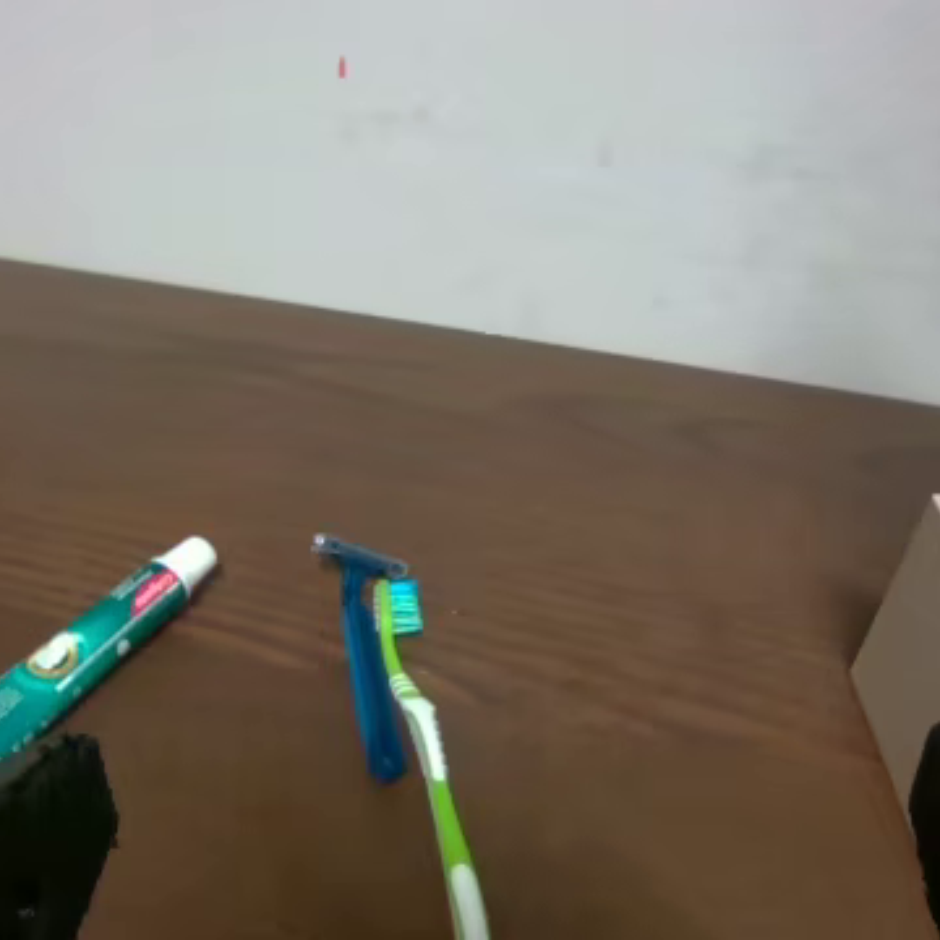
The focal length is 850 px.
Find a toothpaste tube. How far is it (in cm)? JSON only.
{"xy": [19, 706], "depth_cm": 28.2}
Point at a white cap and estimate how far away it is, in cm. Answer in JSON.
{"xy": [191, 557], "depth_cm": 34.6}
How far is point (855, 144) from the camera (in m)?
0.52
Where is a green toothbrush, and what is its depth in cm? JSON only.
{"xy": [395, 591], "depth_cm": 35.9}
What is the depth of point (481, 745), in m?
0.31
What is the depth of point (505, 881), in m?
0.26
